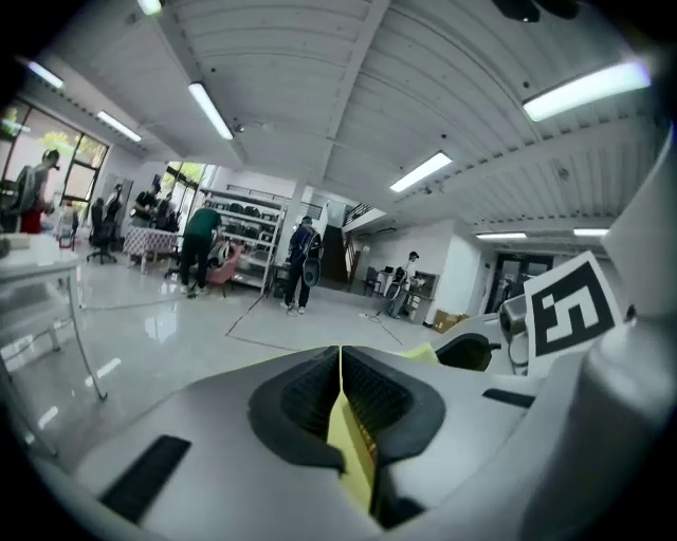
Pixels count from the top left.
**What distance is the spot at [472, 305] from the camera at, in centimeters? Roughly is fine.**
377

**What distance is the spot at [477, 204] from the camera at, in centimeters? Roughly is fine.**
247

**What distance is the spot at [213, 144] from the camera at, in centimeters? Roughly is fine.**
226

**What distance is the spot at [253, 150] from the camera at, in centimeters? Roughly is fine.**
265

